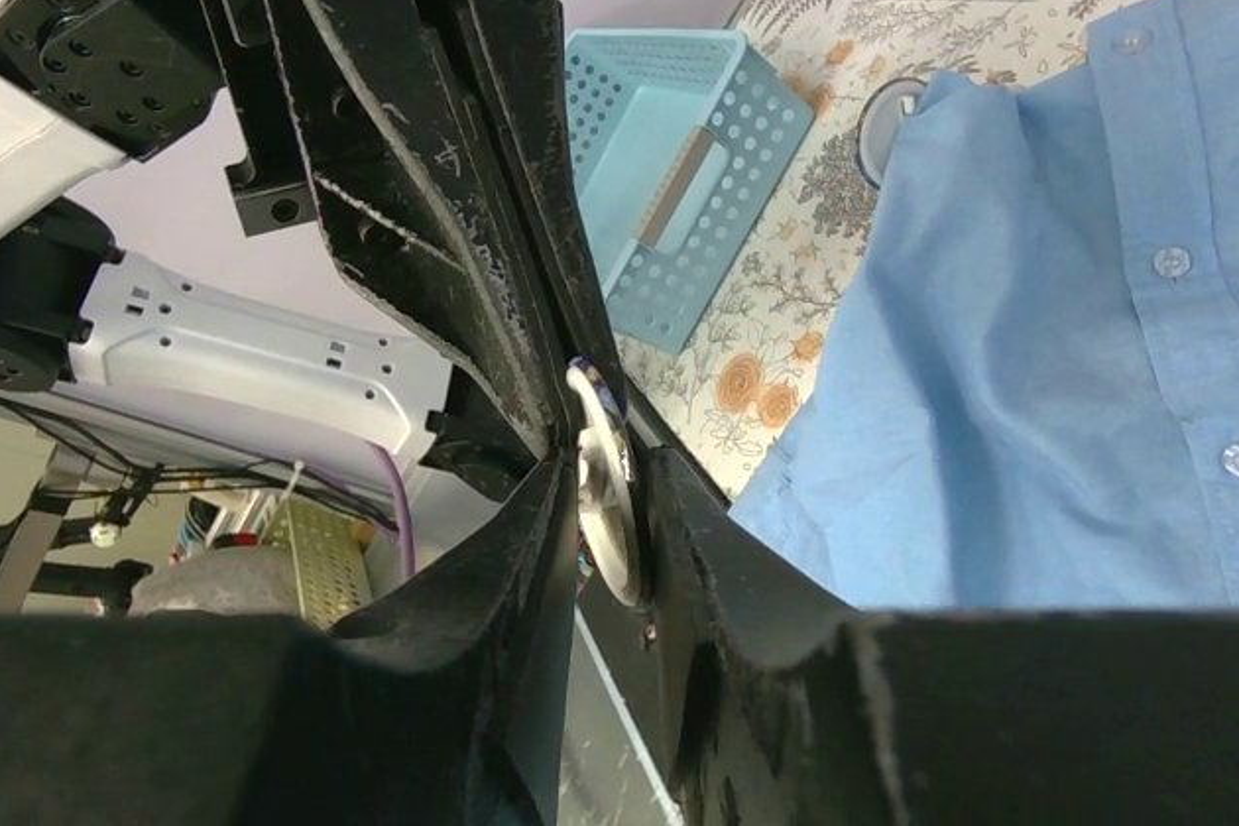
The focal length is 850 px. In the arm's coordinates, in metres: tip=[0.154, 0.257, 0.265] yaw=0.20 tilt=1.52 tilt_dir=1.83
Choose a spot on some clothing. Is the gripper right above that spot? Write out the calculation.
Clothing: at (1121, 417)
Where the gripper would land: (1225, 700)
Error right in the image ≈ 0.019 m (measured parallel to the ground, though from here the point appears left of the landing spot)
Error up in the image ≈ 0.081 m
Image right, in the arm's axes = (cos(yaw), sin(yaw)) = (cos(0.20), sin(0.20)) = (0.980, 0.199)
Image up, in the arm's axes = (-sin(yaw), cos(yaw)) = (-0.199, 0.980)
Move = error right × image right + error up × image up = 0.019 × (0.980, 0.199) + 0.081 × (-0.199, 0.980) = (0.003, 0.083) m
New position = tip + move = (0.154, 0.257) + (0.003, 0.083) = (0.157, 0.340) m
Length of the move = √(0.003² + 0.083²) = 0.083 m
Lined up (within 0.02 m)? 0.083 ≥ 0.02, so no
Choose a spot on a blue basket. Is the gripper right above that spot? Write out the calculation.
Blue basket: at (693, 148)
Where the gripper would land: (1225, 700)
Error right in the image ≈ -0.141 m
Error up in the image ≈ 0.344 m
Image right, in the arm's axes = (cos(yaw), sin(yaw)) = (cos(0.20), sin(0.20)) = (0.980, 0.199)
Image up, in the arm's axes = (-sin(yaw), cos(yaw)) = (-0.199, 0.980)
Move = error right × image right + error up × image up = -0.141 × (0.980, 0.199) + 0.344 × (-0.199, 0.980) = (-0.207, 0.309) m
New position = tip + move = (0.154, 0.257) + (-0.207, 0.309) = (-0.053, 0.566) m
Length of the move = √((-0.207)² + 0.309²) = 0.372 m
Lined up (within 0.02 m)? 0.372 ≥ 0.02, so no
